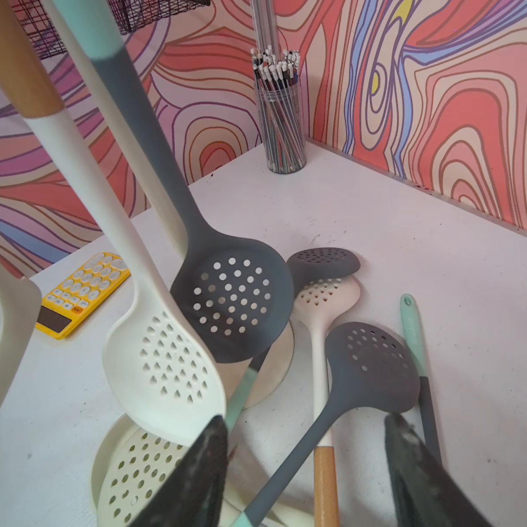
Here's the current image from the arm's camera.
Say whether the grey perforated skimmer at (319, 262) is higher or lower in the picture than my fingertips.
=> higher
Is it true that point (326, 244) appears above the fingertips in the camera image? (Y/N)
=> Y
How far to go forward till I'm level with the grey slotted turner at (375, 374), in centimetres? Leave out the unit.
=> 14.4
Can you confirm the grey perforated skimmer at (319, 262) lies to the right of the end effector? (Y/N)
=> Y
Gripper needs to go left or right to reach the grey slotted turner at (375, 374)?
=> right
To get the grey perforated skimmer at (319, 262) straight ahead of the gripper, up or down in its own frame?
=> down
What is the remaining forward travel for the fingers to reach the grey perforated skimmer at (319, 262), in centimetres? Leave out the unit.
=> 27.6
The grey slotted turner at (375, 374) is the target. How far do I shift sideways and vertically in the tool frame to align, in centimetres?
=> right 6.6; down 12.6
